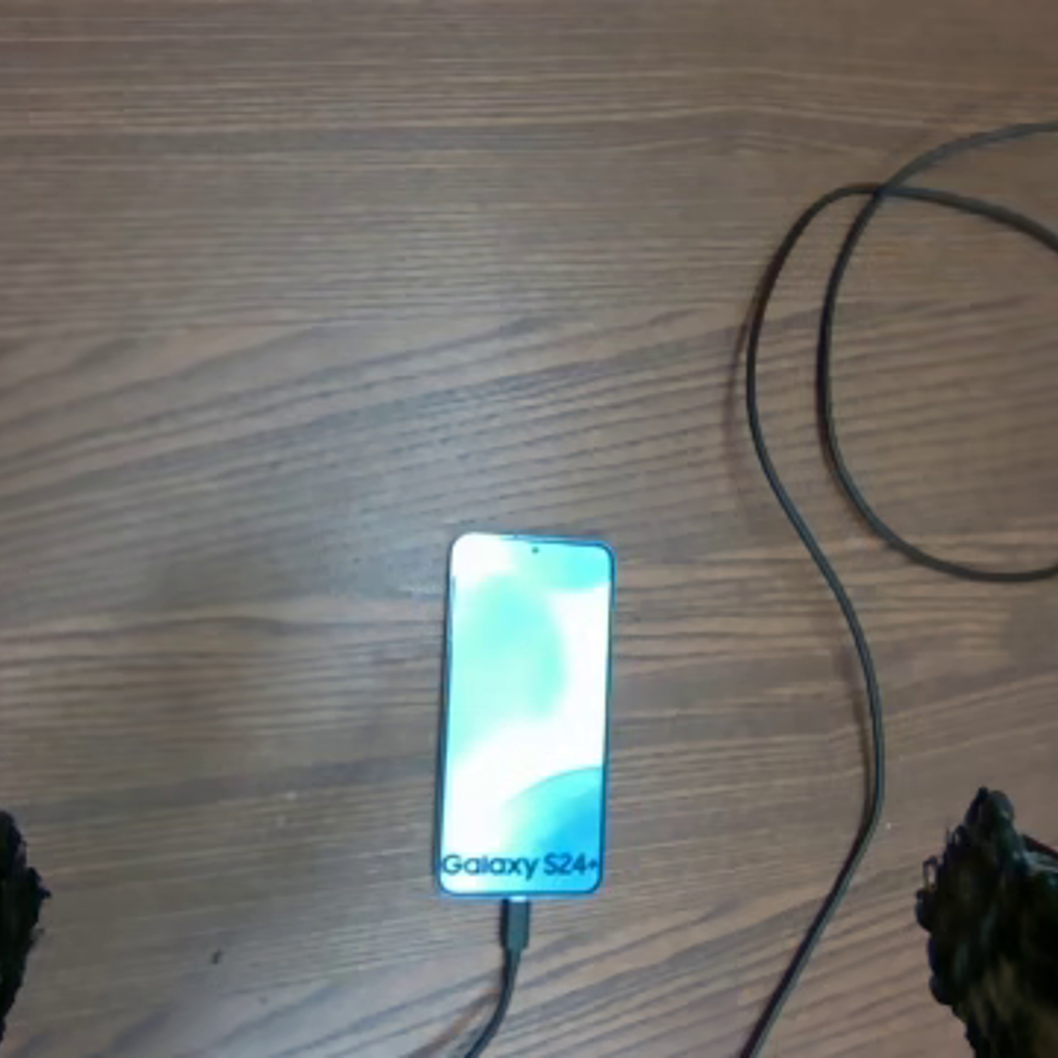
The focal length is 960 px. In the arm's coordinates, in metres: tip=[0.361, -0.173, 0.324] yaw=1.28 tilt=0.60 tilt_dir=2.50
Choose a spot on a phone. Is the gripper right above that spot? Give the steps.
Phone: pixel (530, 583)
Spot straight below the gripper: (324, 684)
Gap right in the image ≈ 0.090 m
Gap up in the image ≈ 0.046 m
Image right, in the arm's axes = (cos(yaw), sin(yaw)) = (cos(1.28), sin(1.28)) = (0.287, 0.958)
Image up, in the arm's axes = (-sin(yaw), cos(yaw)) = (-0.958, 0.287)
Move = gap right × image right + gap up × image up = 0.090 × (0.287, 0.958) + 0.046 × (-0.958, 0.287) = (-0.018, 0.099) m
Target = tip + move = (0.361, -0.173) + (-0.018, 0.099) = (0.343, -0.074) m
Length of the move = √((-0.018)² + 0.099²) = 0.101 m
Lined up (within 0.02 m)? 0.101 ≥ 0.02, so no
